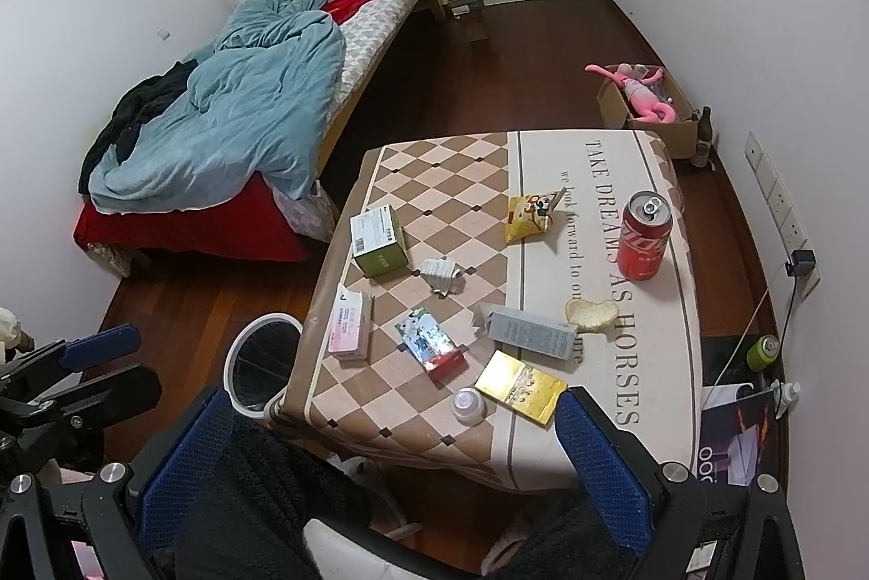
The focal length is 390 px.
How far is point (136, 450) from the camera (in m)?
1.16
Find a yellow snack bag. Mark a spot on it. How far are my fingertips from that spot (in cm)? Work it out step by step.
Where the fingertips would meet: pixel (397, 385), depth ~ 12.9 cm
Yellow snack bag: pixel (531, 216), depth ~ 50.3 cm
Forward = object depth - fingertip depth = 50.3 - 12.9 = 37.4 cm
Right of the fingertips ~ 18.7 cm
Down from the fingertips ~ -12.2 cm
Distance = sqrt(forward**2 + right**2 + down**2) = sqrt(37.4**2 + 18.7**2 + (-12.2)**2) = 43.6 cm
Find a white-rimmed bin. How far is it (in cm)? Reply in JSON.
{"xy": [231, 360], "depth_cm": 85.4}
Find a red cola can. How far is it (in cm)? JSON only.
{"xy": [645, 245], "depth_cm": 37.4}
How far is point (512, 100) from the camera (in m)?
1.42
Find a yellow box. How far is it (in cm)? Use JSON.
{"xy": [521, 385], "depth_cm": 41.5}
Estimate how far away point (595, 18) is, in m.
1.63
